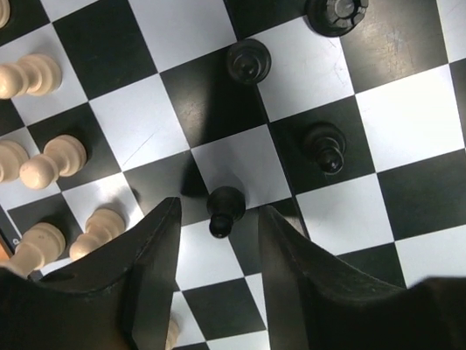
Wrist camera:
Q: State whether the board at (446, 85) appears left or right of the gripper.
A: Should be right.
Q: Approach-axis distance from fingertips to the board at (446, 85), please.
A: That'd be 2.3 centimetres.
